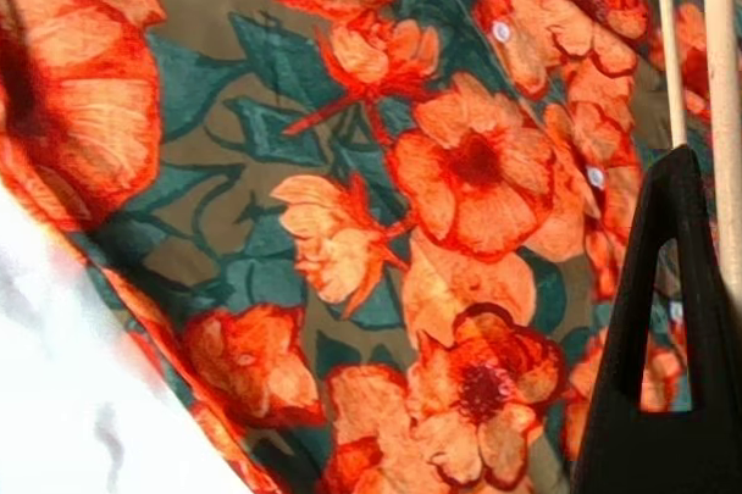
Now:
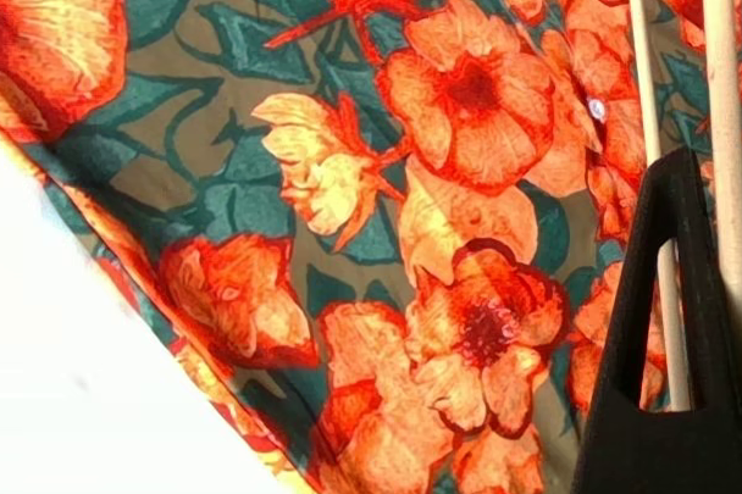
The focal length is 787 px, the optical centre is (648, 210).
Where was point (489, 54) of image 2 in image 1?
[493, 130]
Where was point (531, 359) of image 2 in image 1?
[526, 415]
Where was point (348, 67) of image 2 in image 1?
[359, 149]
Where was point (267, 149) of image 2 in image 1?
[284, 226]
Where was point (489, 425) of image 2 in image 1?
[485, 478]
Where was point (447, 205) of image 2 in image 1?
[448, 273]
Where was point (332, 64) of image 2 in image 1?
[345, 146]
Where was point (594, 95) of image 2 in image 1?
[594, 164]
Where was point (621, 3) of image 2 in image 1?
[623, 74]
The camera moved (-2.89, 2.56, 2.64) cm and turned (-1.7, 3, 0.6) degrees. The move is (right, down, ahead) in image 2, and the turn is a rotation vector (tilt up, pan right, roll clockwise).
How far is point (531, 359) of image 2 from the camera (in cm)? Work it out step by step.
Same point in image 1: (526, 415)
Lens distortion: small
Without the rotation = (526, 415) rotated by (1.7, -3, -0.6) degrees = (487, 394)
Parallax in x = 487 - 531 = -44 px
Pixels from centre = 487 - 648 = -161 px
Depth = (focal length * move right - pixels from centre * move ahead) / parallax = (787 * (-2.89) - (-161) * 2.64) / (-44) = (-2274.43 - (-425.04)) / (-44) = -1849.39 / (-44) = 42.0 cm
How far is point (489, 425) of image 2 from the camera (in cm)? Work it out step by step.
Same point in image 1: (485, 478)
Lens distortion: small
Without the rotation = (485, 478) rotated by (1.7, -3, -0.6) degrees = (446, 457)
Parallax in x = 446 - 489 = -43 px
Pixels from centre = 446 - 648 = -202 px
Depth = (focal length * move right - pixels from centre * move ahead) / parallax = (787 * (-2.89) - (-202) * 2.64) / (-43) = (-2274.43 - (-533.28)) / (-43) = -1741.15 / (-43) = 40.5 cm
